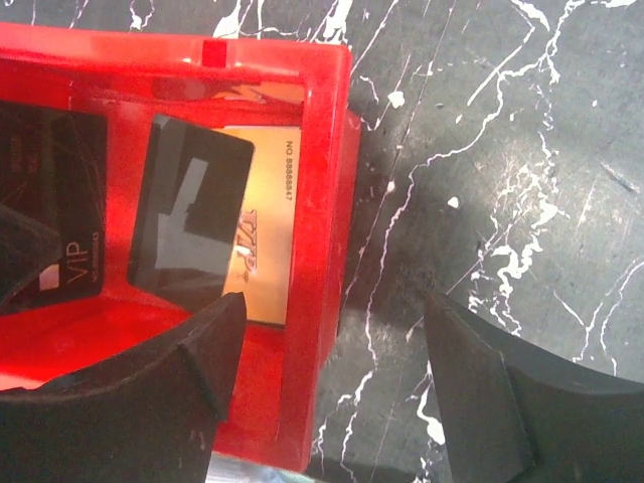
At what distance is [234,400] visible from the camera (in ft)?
0.47

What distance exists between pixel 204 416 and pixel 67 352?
0.10 meters

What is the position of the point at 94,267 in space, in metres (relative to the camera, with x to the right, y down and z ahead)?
(-0.113, 0.013, 0.220)

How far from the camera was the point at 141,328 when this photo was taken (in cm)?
19.9

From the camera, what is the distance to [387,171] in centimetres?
18.5

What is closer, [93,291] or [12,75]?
[12,75]

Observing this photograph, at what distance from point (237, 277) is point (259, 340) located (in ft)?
0.10

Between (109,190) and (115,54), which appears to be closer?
(115,54)

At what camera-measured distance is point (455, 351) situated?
0.362ft

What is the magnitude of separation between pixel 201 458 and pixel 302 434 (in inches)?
1.12

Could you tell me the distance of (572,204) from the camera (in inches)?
6.62

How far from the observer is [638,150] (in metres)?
0.16

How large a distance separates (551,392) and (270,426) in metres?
0.09

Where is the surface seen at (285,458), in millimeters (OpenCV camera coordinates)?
(-10, 63, 125)

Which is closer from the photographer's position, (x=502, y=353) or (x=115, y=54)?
(x=502, y=353)

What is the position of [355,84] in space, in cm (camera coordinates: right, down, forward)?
(1.4, -6.6, 18.3)

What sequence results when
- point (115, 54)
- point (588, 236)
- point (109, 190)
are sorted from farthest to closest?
point (109, 190) → point (588, 236) → point (115, 54)

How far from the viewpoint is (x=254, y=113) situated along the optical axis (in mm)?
187

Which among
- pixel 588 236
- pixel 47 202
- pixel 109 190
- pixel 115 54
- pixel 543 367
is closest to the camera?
pixel 543 367

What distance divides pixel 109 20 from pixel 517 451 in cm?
23.5

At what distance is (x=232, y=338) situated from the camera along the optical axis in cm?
12.9

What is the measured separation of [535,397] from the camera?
0.07m

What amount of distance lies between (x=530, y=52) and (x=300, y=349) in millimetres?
141
